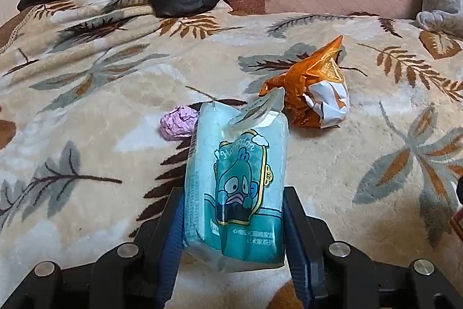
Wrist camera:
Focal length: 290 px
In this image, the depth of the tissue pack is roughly four inches.
